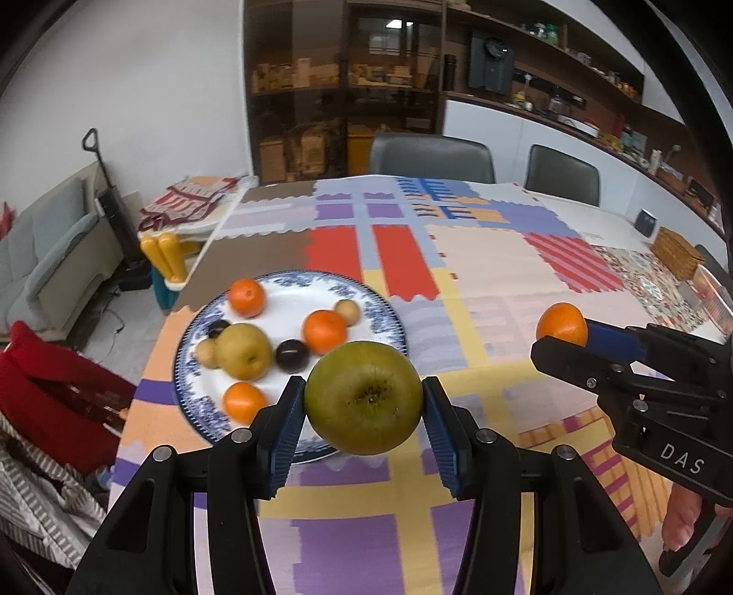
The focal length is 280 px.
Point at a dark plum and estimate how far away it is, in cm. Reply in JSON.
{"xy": [292, 355], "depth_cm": 22.4}
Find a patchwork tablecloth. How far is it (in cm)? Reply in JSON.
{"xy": [504, 293], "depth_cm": 32.4}
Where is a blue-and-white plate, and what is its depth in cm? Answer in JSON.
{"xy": [376, 302], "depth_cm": 28.7}
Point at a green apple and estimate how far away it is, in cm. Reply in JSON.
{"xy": [364, 397], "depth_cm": 10.1}
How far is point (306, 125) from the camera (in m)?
1.117
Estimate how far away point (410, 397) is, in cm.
10.5
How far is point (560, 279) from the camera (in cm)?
35.4
